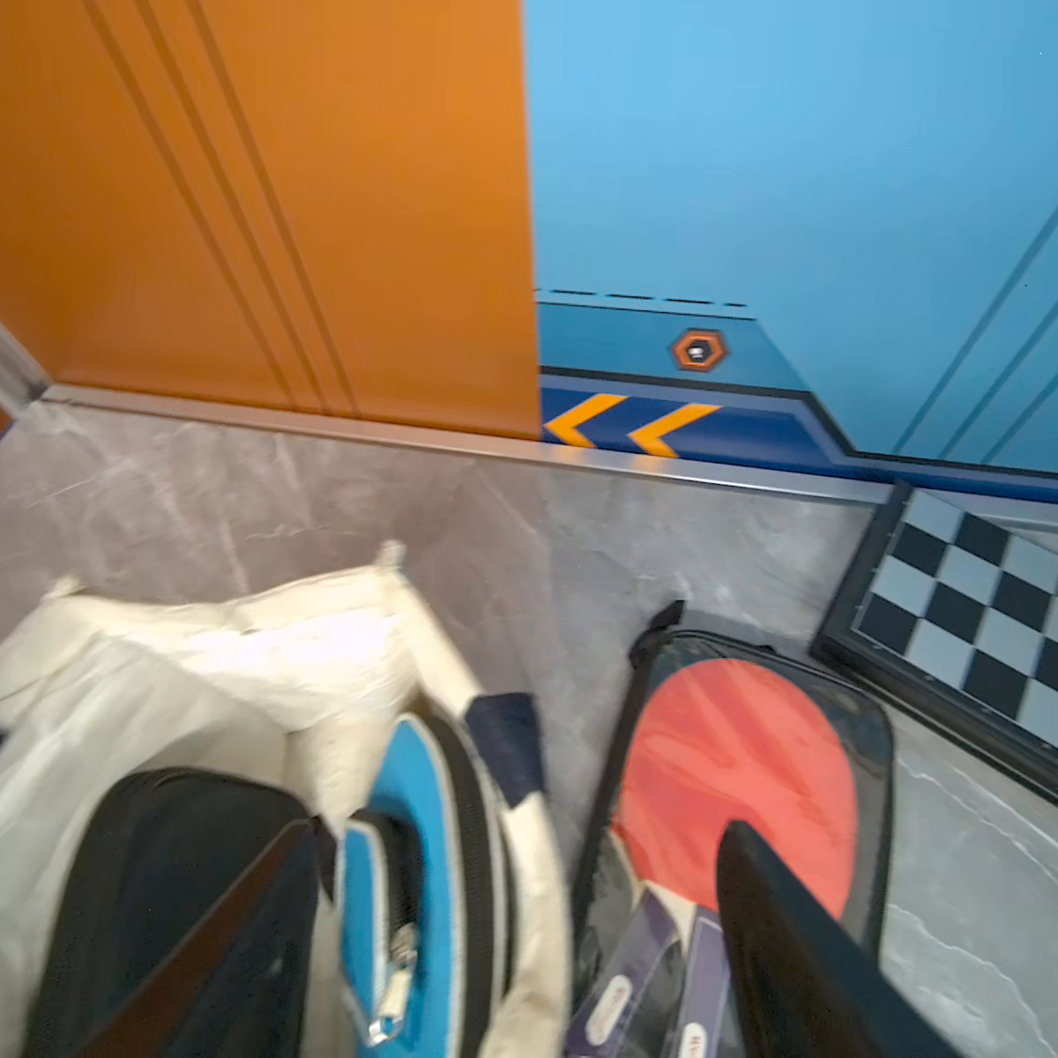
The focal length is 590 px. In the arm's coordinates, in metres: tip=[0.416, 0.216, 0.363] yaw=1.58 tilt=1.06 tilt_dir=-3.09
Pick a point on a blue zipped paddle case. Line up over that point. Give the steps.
Blue zipped paddle case: at (411, 799)
Where the gripper would land: (549, 907)
Error right in the picture ~ -0.070 m
Error up in the picture ~ 0.047 m
Picture right, in the arm's axes = (cos(yaw), sin(yaw)) = (cos(1.58), sin(1.58)) = (-0.009, 1.000)
Picture up, in the arm's axes = (-sin(yaw), cos(yaw)) = (-1.000, -0.009)
Move = error right * picture right + error up * picture up = -0.070 * (-0.009, 1.000) + 0.047 * (-1.000, -0.009) = (-0.046, -0.070) m
New position = tip + move = (0.416, 0.216) + (-0.046, -0.070) = (0.370, 0.146) m
Distance to move = sqrt((-0.046)**2 + (-0.070)**2) = 0.084 m
Already lined up (within 0.02 m)? 0.084 >= 0.02, so no
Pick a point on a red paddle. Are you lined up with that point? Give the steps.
Red paddle: at (732, 760)
Where the gripper would land: (549, 907)
Error right in the picture ~ 0.119 m
Error up in the picture ~ 0.089 m
Picture right, in the arm's axes = (cos(yaw), sin(yaw)) = (cos(1.58), sin(1.58)) = (-0.009, 1.000)
Picture up, in the arm's axes = (-sin(yaw), cos(yaw)) = (-1.000, -0.009)
Move = error right * picture right + error up * picture up = 0.119 * (-0.009, 1.000) + 0.089 * (-1.000, -0.009) = (-0.090, 0.118) m
New position = tip + move = (0.416, 0.216) + (-0.090, 0.118) = (0.326, 0.334) m
Distance to move = sqrt((-0.090)**2 + 0.118**2) = 0.148 m
Lined up (within 0.02 m)? 0.148 >= 0.02, so no
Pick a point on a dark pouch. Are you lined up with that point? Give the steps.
Dark pouch: at (145, 871)
Where the gripper would land: (549, 907)
Error right in the picture ~ -0.196 m
Error up in the picture ~ 0.018 m
Picture right, in the arm's axes = (cos(yaw), sin(yaw)) = (cos(1.58), sin(1.58)) = (-0.009, 1.000)
Picture up, in the arm's axes = (-sin(yaw), cos(yaw)) = (-1.000, -0.009)
Move = error right * picture right + error up * picture up = -0.196 * (-0.009, 1.000) + 0.018 * (-1.000, -0.009) = (-0.016, -0.196) m
New position = tip + move = (0.416, 0.216) + (-0.016, -0.196) = (0.400, 0.020) m
Distance to move = sqrt((-0.016)**2 + (-0.196)**2) = 0.197 m
Lined up (within 0.02 m)? 0.197 >= 0.02, so no
